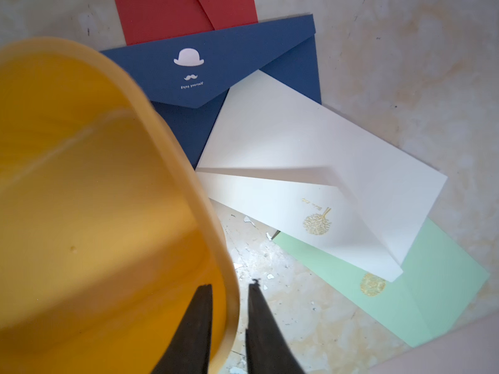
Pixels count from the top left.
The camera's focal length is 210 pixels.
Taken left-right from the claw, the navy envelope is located 31 mm to the left.
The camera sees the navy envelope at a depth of 167 mm.
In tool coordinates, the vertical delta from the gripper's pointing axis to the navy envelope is 85 mm up.
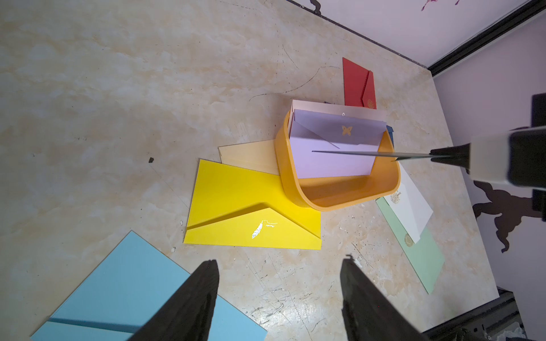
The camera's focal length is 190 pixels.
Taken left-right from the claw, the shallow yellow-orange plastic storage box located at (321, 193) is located 87 mm to the right.
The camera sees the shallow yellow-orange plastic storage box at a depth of 360 mm.
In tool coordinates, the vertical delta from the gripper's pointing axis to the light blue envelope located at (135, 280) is 125 mm down.
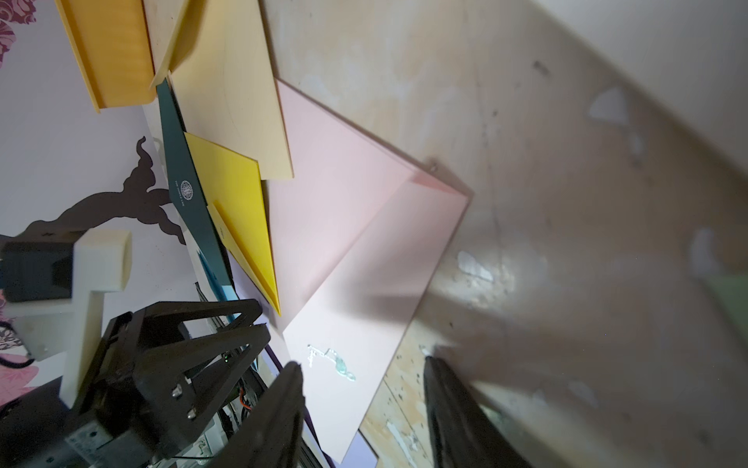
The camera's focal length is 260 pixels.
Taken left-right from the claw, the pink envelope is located 1 mm to the left.
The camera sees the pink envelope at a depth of 104 mm.
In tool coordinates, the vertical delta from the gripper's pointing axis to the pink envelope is 44 mm up.
